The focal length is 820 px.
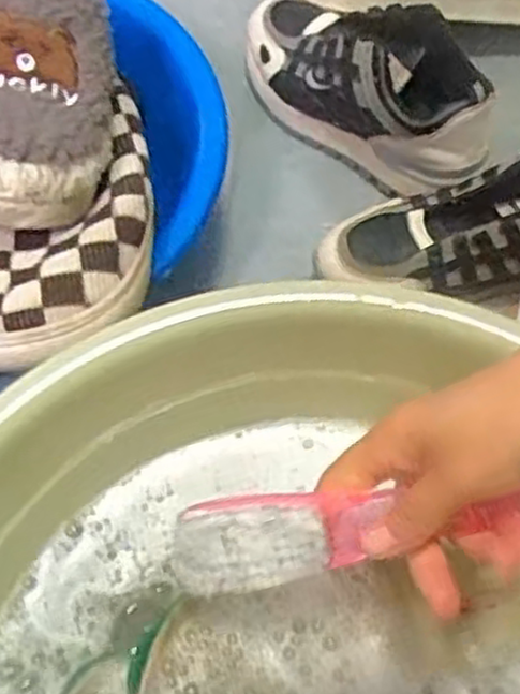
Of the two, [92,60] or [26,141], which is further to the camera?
[92,60]

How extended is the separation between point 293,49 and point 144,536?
0.41 metres

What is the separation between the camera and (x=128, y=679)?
0.38 metres

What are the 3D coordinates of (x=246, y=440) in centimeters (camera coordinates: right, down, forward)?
(-0.7, 5.4, 46.2)

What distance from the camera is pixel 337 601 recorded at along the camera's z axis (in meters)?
0.41

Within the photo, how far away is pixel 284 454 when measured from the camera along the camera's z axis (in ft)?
1.50

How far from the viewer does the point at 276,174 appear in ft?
2.16

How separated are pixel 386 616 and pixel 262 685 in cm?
7.3

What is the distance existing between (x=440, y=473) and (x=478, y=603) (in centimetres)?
12.8

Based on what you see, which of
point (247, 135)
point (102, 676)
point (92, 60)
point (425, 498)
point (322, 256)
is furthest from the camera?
point (247, 135)

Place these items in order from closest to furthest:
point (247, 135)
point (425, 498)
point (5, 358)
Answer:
point (425, 498), point (5, 358), point (247, 135)

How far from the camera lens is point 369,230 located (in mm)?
569

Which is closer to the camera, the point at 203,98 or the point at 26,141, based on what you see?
the point at 26,141

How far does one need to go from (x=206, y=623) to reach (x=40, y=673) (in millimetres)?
83

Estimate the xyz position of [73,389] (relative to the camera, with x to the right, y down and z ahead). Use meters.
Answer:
(-0.089, 0.022, 0.401)

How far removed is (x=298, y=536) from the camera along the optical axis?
0.35 metres

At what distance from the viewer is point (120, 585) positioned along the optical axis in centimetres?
41.6

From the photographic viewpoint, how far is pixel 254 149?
26.38 inches

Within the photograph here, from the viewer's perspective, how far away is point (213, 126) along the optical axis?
0.57m

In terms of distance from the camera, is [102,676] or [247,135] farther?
[247,135]

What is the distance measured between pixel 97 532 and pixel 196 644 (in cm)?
8.2

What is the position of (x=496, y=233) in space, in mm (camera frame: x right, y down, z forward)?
(156, -74, 534)

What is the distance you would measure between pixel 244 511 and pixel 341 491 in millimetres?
44
